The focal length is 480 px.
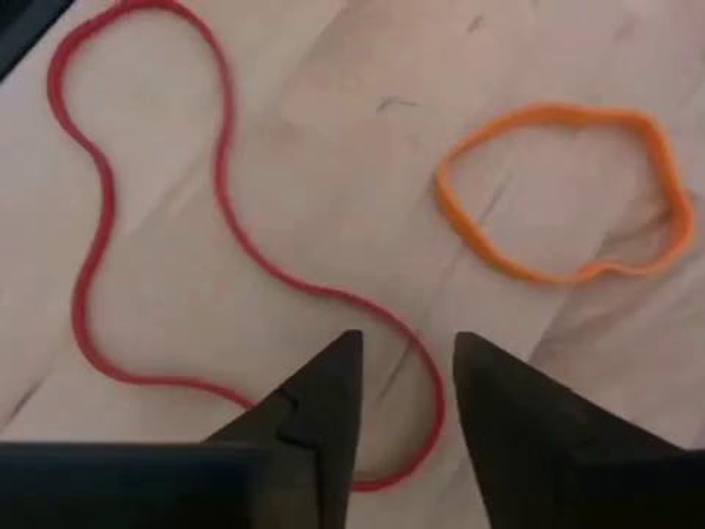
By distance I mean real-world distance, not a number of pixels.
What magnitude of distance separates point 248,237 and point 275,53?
49 mm

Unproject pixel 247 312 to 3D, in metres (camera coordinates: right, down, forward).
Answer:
(-0.026, 0.012, 0.118)

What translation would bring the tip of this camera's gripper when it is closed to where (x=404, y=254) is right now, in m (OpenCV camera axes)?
(-0.002, -0.022, 0.011)

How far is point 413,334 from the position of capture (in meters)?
0.12

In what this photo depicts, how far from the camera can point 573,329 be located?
0.12 metres

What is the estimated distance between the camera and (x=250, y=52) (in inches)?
4.96

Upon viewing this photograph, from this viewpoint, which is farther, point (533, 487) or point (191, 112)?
point (191, 112)

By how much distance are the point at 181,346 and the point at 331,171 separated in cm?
5.7

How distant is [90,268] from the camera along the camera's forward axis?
0.388ft

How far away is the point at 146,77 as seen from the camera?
0.410 ft

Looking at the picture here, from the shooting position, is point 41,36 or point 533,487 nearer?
point 533,487

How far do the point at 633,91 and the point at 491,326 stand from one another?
7.6 centimetres

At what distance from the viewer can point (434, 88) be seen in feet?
0.41

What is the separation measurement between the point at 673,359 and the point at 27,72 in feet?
0.59

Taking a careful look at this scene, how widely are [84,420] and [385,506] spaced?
74 mm

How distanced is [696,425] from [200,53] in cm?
16.0

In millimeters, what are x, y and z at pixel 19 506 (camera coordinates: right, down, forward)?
(-25, 18, 37)

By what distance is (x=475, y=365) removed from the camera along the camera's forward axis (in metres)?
0.09

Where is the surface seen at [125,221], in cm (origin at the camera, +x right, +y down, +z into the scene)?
(-5.6, -1.1, 12.0)

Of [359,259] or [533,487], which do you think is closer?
[533,487]

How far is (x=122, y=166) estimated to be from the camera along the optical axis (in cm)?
12.2

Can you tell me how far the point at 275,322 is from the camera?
0.385 feet

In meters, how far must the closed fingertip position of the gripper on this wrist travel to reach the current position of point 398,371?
0.01

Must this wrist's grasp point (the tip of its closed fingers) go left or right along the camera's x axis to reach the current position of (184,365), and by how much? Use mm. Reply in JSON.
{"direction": "left", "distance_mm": 56}

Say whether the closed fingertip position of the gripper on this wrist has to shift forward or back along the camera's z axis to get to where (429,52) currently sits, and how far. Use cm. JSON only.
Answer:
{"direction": "forward", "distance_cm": 1.8}
